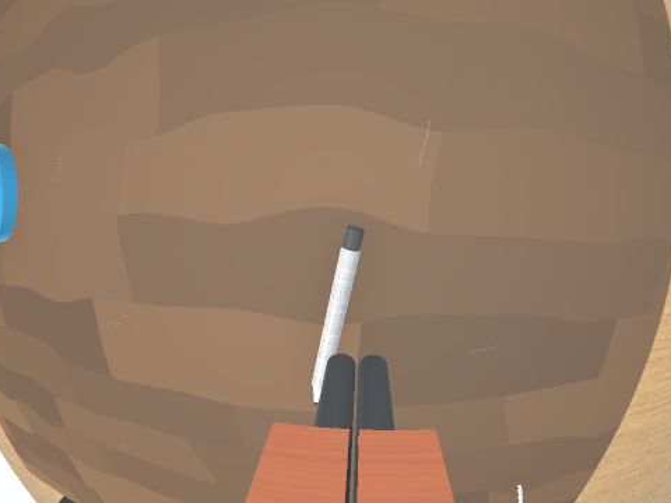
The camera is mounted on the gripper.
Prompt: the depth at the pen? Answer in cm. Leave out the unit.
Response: 16.2

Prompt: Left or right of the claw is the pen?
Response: left

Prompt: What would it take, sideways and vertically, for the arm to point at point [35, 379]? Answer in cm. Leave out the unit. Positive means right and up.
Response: [-34.4, -9.6]

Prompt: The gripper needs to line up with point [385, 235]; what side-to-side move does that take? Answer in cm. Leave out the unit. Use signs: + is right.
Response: 1.4

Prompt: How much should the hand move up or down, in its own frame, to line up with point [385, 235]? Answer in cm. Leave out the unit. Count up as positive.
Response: 5.2

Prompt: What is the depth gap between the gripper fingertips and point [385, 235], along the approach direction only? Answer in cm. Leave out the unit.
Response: 4.3

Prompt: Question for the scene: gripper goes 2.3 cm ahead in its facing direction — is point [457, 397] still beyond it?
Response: Yes.

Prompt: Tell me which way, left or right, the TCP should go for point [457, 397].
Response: right

